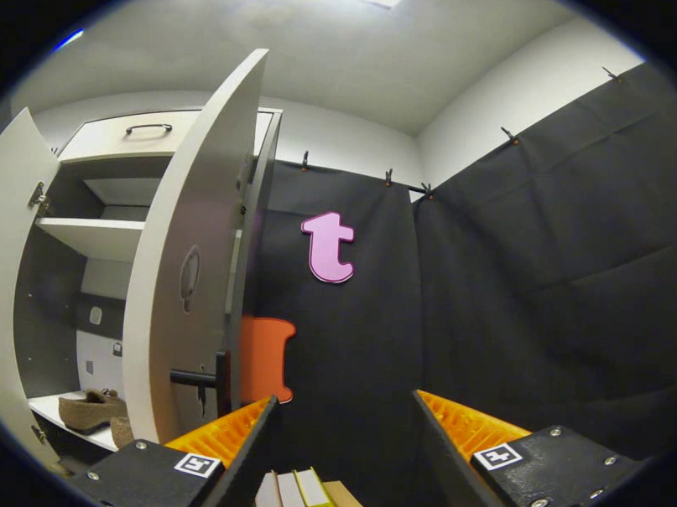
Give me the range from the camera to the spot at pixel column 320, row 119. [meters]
1.648m
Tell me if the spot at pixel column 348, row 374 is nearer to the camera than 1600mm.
Yep
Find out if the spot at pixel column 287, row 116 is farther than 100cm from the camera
Yep
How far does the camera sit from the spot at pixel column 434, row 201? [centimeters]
98.0cm
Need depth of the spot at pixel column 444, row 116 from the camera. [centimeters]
152.9cm
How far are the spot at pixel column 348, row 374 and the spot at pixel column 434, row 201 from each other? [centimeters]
77.1cm
